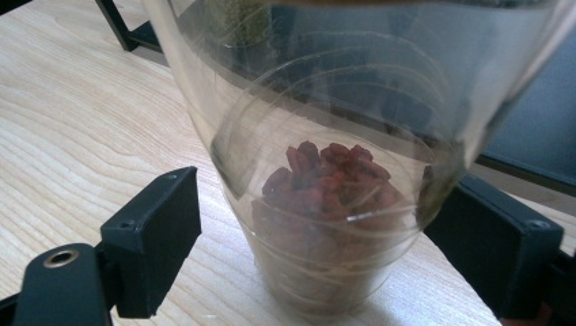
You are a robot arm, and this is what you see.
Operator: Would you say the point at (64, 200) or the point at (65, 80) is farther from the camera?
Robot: the point at (65, 80)
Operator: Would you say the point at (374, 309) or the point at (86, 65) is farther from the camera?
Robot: the point at (86, 65)
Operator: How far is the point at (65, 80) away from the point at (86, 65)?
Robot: roughly 2.3 cm
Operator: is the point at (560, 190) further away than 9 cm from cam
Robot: yes
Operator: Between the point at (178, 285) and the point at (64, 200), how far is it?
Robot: roughly 10.0 cm
